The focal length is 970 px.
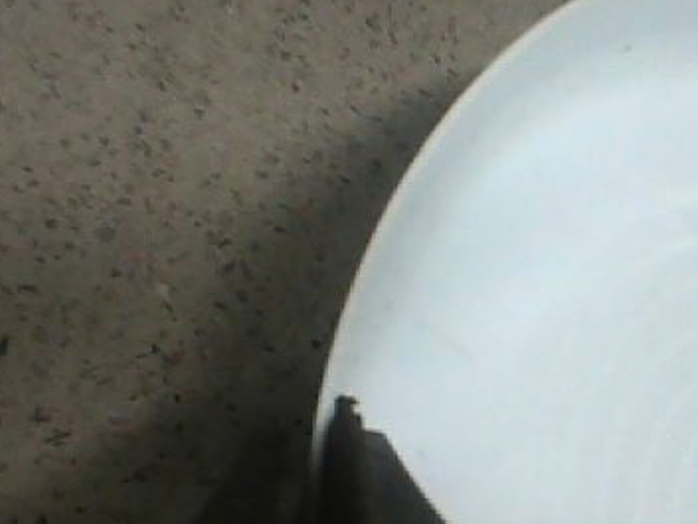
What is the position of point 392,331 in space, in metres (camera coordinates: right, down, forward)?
(0.007, 0.012, 0.166)

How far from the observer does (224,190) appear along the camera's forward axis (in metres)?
0.185

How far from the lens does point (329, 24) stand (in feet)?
0.682

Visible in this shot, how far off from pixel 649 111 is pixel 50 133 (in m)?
0.111

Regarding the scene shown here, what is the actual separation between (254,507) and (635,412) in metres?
0.093

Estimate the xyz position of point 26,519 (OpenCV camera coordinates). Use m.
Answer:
(-0.051, 0.041, 0.151)

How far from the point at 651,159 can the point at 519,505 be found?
70 mm

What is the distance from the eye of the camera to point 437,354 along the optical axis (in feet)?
0.552

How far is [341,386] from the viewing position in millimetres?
160

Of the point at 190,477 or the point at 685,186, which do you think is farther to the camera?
the point at 685,186

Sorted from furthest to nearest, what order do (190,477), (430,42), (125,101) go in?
(430,42) → (125,101) → (190,477)

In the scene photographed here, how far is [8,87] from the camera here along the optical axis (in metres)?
0.178

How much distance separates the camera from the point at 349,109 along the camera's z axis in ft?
0.660

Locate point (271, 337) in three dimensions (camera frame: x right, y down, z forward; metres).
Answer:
(-0.014, 0.014, 0.177)

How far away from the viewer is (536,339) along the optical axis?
173 millimetres

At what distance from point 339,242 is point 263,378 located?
1.27 inches

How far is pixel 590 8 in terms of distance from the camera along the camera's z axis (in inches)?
6.87

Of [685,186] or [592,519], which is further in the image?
[685,186]

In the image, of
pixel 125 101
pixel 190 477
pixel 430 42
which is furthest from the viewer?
pixel 430 42

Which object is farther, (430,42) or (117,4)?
(430,42)

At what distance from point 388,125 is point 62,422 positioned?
0.294 ft

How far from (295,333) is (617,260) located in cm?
6.1

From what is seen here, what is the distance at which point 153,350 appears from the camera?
168 mm
